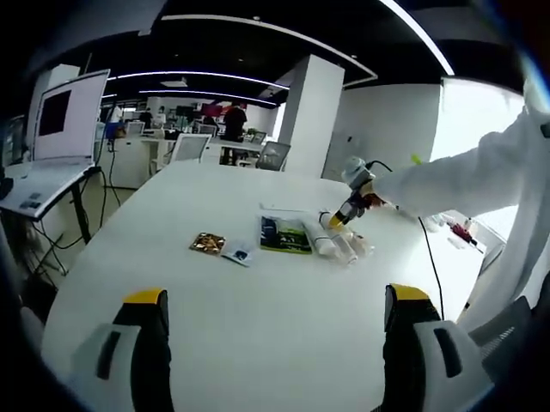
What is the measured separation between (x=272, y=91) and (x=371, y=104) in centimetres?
354.3

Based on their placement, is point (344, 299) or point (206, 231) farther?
point (206, 231)

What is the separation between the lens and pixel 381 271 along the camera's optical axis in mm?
365

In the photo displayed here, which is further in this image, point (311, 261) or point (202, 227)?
point (202, 227)

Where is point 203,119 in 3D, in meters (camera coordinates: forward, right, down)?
(4.097, -1.976, -2.275)

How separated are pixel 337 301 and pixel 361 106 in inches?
153.02

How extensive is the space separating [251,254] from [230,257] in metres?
0.044

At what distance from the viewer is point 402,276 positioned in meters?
0.351

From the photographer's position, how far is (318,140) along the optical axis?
2920 mm

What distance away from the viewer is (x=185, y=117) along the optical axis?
4.094 metres

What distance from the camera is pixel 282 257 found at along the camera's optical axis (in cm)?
36.3

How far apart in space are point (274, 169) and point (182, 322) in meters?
2.131

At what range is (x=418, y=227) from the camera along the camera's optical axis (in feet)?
2.467

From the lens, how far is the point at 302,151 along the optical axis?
9.672 ft

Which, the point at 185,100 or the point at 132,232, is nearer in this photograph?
the point at 132,232

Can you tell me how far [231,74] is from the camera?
3892 millimetres

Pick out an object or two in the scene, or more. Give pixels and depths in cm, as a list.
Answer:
- green sachet (285, 235): 44.4 cm
- gold packet (207, 244): 34.8 cm
- small blue-white packet (238, 252): 34.8 cm

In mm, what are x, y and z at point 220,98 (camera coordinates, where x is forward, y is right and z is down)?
(4779, -1823, -3401)
